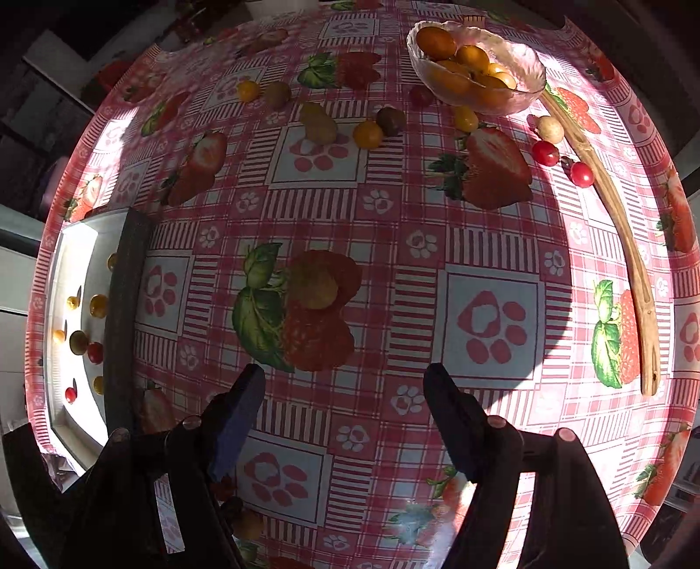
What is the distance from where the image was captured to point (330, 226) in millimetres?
171

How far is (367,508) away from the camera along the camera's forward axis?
0.452ft

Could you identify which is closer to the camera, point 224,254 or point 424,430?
point 424,430

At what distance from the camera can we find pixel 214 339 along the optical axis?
17.4 cm

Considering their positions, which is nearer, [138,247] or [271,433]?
[271,433]

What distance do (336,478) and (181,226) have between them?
0.229 meters

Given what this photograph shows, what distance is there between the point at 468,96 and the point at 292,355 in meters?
0.226

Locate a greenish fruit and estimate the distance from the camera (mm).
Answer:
(313, 285), 148 mm

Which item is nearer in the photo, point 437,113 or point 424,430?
point 424,430

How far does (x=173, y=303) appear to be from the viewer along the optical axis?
18.5 cm

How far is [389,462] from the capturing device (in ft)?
0.464

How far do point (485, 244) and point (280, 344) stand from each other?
0.145 meters

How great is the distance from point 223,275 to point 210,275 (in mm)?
13

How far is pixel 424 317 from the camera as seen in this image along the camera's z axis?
152 mm

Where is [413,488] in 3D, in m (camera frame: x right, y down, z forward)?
(0.045, 0.120, 0.136)

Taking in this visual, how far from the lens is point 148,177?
222 mm

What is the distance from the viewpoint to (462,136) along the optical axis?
0.166 m

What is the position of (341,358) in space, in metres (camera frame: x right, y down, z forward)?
(-0.001, 0.035, 0.157)

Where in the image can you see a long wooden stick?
(612, 214)
